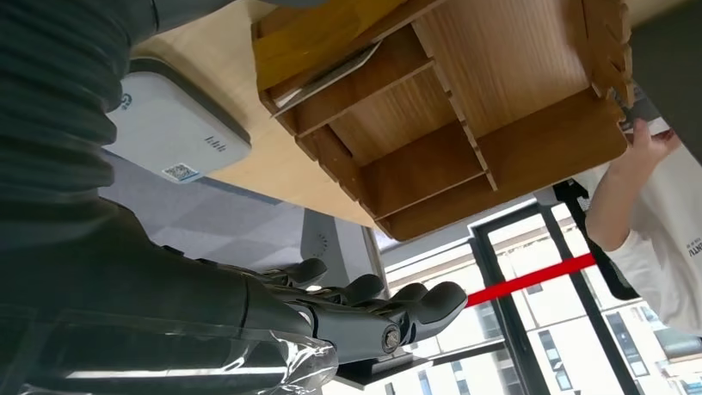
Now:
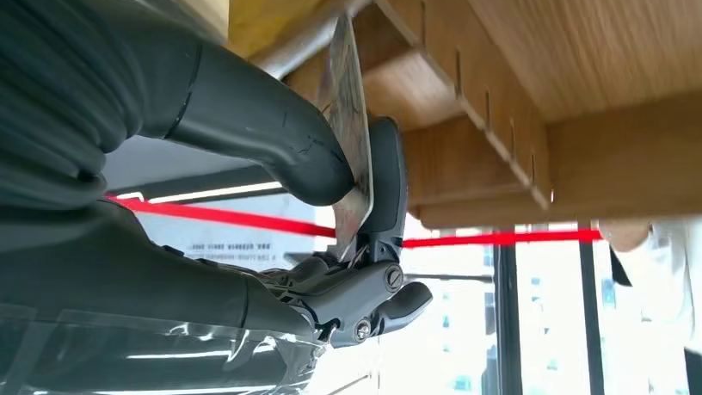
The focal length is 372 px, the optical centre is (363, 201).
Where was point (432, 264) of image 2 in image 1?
[440, 347]
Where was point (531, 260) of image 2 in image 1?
[535, 315]
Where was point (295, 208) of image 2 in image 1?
hidden
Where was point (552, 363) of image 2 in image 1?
out of view
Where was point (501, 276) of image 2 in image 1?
[512, 340]
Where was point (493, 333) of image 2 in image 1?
out of view
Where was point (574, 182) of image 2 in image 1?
[534, 154]
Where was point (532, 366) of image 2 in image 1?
out of view
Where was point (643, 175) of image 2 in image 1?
[581, 134]
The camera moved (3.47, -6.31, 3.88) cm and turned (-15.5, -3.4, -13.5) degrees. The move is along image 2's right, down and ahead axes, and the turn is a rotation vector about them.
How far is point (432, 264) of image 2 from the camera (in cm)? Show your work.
In image 1: (440, 347)
Lens distortion: small
Corrected for the turn = (440, 347) rotated by (15.5, 3.4, 13.5) degrees = (434, 257)
Disparity in y = 257 − 264 = -7 px, too small to triangulate
Estimated depth ≈ 380.2 cm
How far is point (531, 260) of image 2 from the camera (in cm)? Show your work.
In image 1: (535, 315)
Lens distortion: small
Corrected for the turn = (535, 315) rotated by (15.5, 3.4, 13.5) degrees = (532, 251)
Disparity in y = 251 − 260 = -9 px, too small to triangulate
Estimated depth ≈ 340.2 cm
